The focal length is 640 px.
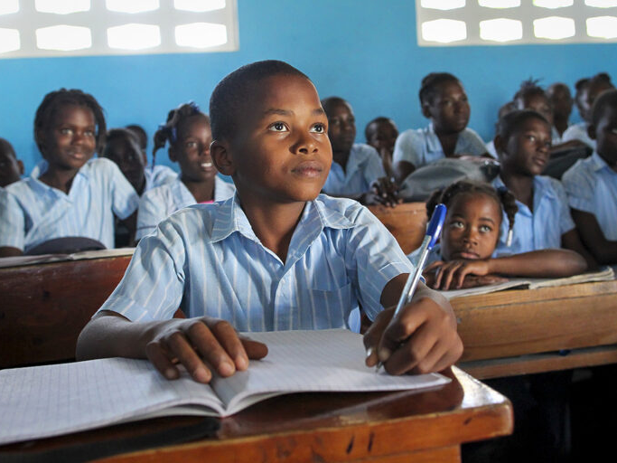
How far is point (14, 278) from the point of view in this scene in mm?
1618

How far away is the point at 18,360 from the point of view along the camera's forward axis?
64.7 inches

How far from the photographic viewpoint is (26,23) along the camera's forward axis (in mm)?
4524

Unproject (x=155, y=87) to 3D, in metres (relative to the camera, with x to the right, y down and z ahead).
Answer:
(-1.13, -1.07, 4.78)

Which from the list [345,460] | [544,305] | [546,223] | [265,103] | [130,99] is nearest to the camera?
[345,460]

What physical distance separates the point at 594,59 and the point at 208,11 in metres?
3.38

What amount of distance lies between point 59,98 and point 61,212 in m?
0.53

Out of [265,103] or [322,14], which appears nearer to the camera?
[265,103]

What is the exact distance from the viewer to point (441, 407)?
51 cm

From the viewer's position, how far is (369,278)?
0.99 metres

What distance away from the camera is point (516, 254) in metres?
1.78

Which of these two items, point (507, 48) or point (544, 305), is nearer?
point (544, 305)

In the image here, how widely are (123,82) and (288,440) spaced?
4609 mm

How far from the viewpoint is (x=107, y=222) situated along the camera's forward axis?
113 inches

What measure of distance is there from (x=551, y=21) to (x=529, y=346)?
4711 millimetres

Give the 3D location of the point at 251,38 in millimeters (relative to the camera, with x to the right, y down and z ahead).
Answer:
(-434, -1473, 4899)

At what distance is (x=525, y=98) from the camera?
189 inches

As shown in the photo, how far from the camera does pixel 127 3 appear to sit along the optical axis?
15.4 feet

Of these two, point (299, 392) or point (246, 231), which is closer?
point (299, 392)

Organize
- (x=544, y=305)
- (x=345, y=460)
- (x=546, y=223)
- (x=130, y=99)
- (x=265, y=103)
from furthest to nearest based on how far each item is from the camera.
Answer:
(x=130, y=99), (x=546, y=223), (x=544, y=305), (x=265, y=103), (x=345, y=460)

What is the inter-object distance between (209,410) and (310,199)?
56cm

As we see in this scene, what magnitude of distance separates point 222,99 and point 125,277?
0.35 meters

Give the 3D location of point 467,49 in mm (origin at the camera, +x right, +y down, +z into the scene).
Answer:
(1340, -1534, 5376)
